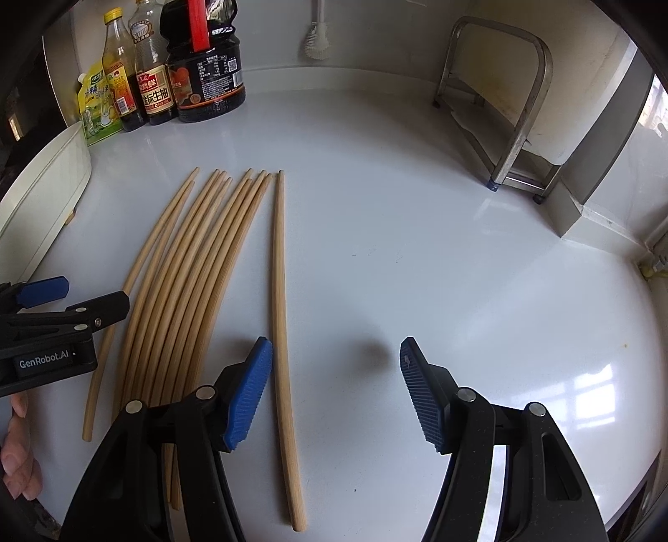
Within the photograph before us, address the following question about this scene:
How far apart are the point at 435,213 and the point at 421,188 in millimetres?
29

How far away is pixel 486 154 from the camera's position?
8.07 inches

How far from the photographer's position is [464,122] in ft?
0.770

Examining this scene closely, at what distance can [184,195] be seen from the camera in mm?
176

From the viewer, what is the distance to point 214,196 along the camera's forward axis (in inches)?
7.01

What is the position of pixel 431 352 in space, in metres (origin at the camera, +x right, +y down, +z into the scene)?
(0.052, 0.037, 0.130)

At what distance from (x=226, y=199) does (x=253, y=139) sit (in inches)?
3.74

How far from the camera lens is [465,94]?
0.281m

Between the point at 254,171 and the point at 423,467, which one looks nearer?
the point at 423,467

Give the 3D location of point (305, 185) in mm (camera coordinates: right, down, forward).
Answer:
(-23, -77, 188)

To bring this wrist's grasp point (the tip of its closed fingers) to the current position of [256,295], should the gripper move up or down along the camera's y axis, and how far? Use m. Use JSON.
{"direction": "up", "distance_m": 0.030}

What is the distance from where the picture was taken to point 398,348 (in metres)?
0.131

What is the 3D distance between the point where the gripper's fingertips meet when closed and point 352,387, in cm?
1.8

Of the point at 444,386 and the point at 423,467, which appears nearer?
the point at 444,386

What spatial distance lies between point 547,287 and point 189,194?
305 mm

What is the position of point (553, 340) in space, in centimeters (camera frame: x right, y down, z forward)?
(16.0, 4.1, 13.5)

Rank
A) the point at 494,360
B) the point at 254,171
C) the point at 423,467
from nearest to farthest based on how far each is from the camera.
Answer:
the point at 423,467 → the point at 494,360 → the point at 254,171

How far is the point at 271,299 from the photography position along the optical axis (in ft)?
0.459

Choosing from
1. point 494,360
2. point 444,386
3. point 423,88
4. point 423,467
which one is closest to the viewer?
point 444,386

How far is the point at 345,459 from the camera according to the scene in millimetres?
102

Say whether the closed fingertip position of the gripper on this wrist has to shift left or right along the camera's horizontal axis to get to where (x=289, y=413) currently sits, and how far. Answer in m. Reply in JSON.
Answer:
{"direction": "left", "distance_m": 0.023}

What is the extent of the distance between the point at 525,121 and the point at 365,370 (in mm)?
227

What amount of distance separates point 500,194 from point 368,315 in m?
0.191

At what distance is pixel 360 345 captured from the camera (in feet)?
0.429

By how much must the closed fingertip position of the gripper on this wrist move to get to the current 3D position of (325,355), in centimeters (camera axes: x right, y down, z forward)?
(-0.6, -0.1, -0.2)

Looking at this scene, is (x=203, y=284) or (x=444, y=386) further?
(x=203, y=284)
